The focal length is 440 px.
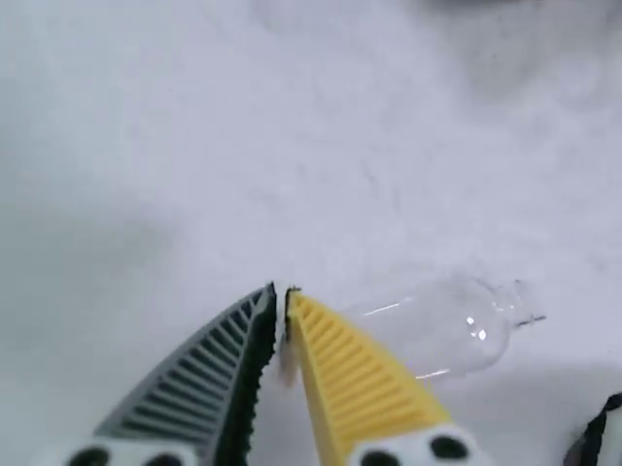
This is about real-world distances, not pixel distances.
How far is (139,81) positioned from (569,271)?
0.660 feet

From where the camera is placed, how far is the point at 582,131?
17.5 centimetres

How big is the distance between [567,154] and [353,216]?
0.090 m

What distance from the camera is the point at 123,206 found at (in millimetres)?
196

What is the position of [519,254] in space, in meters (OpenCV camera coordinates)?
(0.093, 0.009, 0.196)

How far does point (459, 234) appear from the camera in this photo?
194 mm

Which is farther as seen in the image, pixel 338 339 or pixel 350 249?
pixel 350 249

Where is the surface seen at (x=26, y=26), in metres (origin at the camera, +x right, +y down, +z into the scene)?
(-0.110, -0.081, 0.169)

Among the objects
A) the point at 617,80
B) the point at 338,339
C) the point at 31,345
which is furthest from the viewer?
the point at 31,345

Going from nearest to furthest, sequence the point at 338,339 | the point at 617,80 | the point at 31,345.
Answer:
the point at 338,339
the point at 617,80
the point at 31,345

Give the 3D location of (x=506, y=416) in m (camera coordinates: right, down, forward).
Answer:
(0.102, 0.095, 0.231)

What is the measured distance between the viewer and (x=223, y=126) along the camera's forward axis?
0.594 ft

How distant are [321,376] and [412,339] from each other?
12.7cm

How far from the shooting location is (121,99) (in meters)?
0.179

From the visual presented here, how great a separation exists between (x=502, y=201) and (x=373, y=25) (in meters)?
0.090

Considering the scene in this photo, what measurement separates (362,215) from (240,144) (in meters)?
0.060

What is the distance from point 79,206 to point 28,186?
0.023 meters

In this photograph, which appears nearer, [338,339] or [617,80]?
[338,339]

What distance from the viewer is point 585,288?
0.201 metres

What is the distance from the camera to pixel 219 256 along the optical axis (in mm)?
204

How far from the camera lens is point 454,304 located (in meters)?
0.207

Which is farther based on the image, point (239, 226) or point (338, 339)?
point (239, 226)

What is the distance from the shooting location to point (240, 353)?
0.101 m
